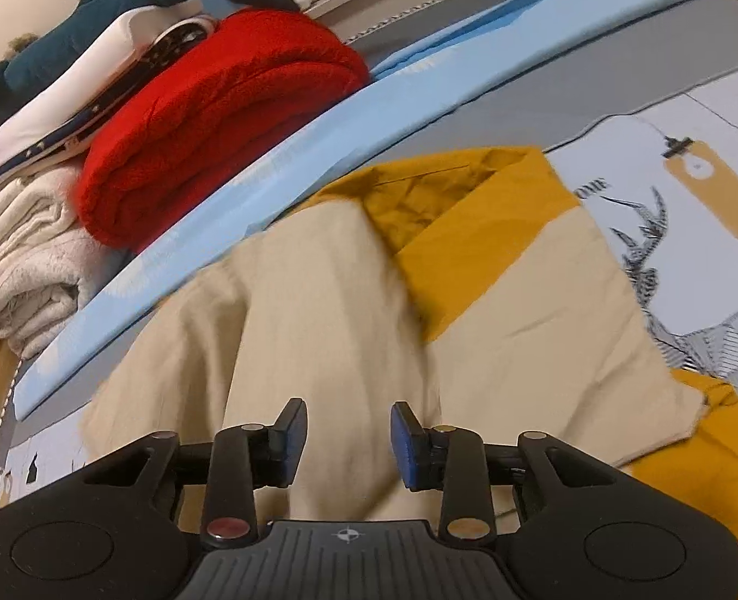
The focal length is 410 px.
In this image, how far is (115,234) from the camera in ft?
2.16

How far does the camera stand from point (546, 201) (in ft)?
0.95

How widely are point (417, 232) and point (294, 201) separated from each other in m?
0.24

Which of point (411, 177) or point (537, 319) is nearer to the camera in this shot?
point (537, 319)

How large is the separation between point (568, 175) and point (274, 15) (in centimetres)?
58.9

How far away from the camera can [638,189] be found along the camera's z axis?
0.942 ft

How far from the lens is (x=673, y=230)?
0.820ft

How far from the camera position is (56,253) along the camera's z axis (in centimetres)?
63.5

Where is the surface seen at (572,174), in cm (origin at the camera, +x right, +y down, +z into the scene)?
(18.9, -11.7, 33.4)

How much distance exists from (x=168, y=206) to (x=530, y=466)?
28.82 inches

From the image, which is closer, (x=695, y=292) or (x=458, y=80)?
(x=695, y=292)

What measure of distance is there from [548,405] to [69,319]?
92.6 centimetres

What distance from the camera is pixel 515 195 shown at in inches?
12.30

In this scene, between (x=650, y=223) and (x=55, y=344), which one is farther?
(x=55, y=344)

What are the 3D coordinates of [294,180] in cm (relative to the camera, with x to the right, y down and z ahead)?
(-10.2, -16.7, 54.7)

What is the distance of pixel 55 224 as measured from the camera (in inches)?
25.25

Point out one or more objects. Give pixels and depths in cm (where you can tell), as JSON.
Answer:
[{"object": "light blue folded sheet", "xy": [353, 113], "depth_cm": 55.7}, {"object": "red knit blanket", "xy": [221, 106], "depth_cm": 53.5}, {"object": "beige cloth", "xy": [320, 329]}]

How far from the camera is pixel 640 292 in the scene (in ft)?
0.79
